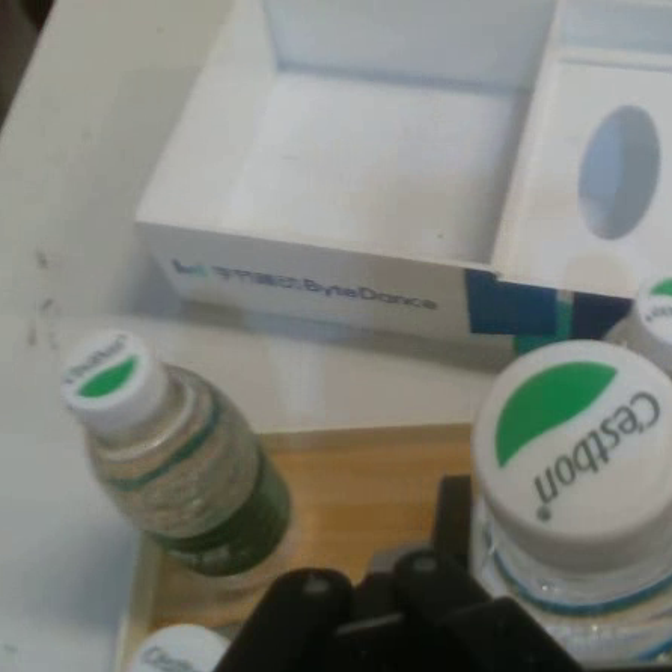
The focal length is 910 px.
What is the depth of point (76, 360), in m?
0.31
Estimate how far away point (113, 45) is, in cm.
66.2
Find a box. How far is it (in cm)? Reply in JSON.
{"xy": [446, 169], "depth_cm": 57.6}
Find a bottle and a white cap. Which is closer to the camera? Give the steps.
Bottle: pixel (178, 460), depth ≈ 33.8 cm
White cap: pixel (583, 433), depth ≈ 13.8 cm
Compare the depths: 13.8 < 33.8
Answer: white cap
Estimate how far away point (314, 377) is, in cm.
52.0
